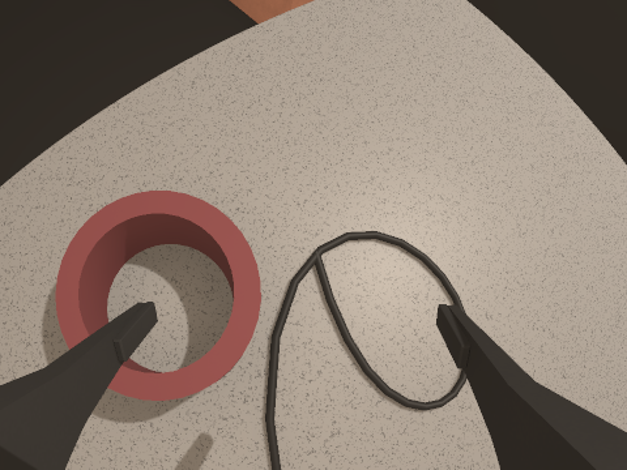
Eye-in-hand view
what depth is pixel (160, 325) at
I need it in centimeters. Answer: About 21.2 centimeters
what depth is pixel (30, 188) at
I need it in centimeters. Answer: About 21.9 centimeters
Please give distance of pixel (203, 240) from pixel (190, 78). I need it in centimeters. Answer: About 13.9 centimeters
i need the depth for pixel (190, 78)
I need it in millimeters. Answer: About 271 millimeters
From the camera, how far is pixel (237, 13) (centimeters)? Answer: About 135.2 centimeters
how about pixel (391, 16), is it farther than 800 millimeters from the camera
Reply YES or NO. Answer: NO
